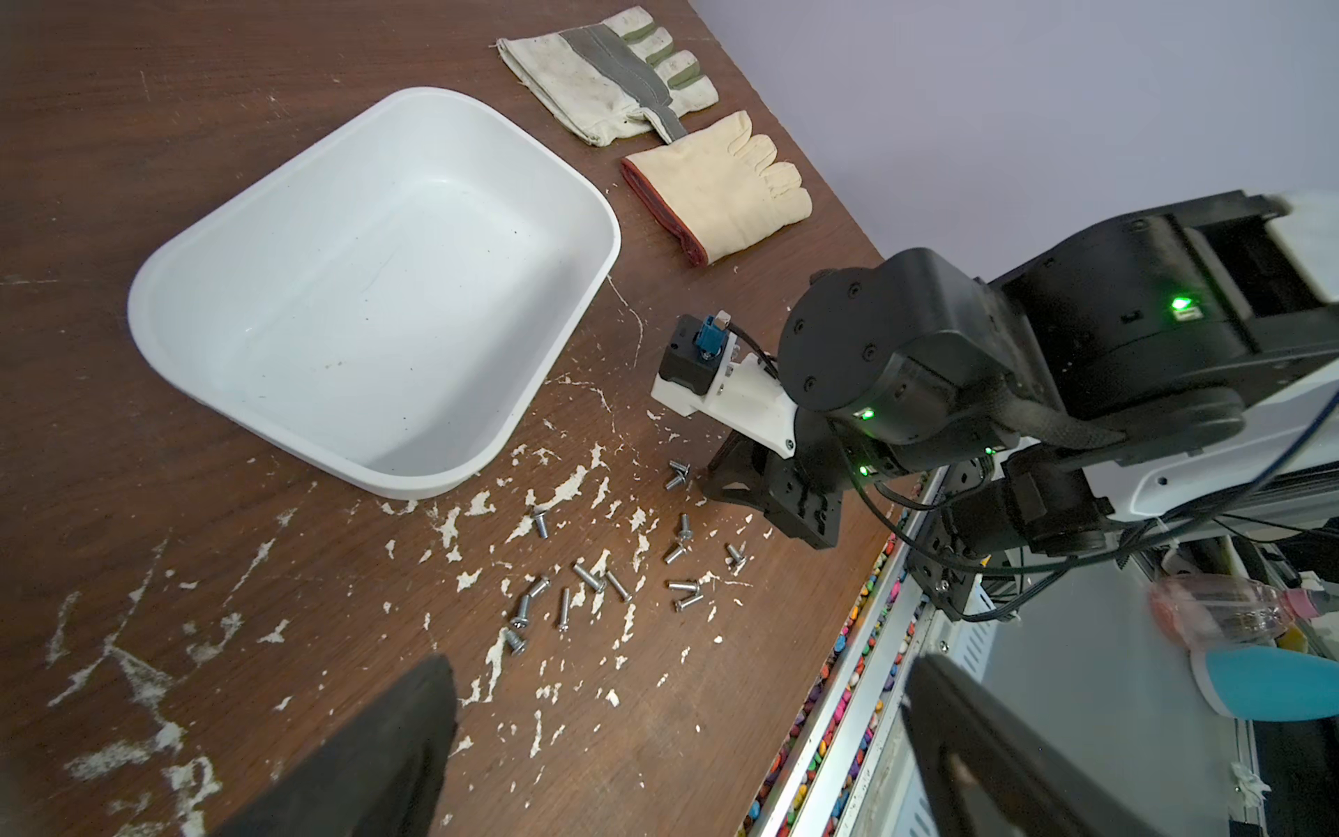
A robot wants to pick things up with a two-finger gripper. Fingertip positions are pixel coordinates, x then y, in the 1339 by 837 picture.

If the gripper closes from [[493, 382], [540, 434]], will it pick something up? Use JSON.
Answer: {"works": true}

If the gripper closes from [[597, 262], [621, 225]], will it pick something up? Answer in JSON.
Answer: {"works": false, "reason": "finger_hits_object"}

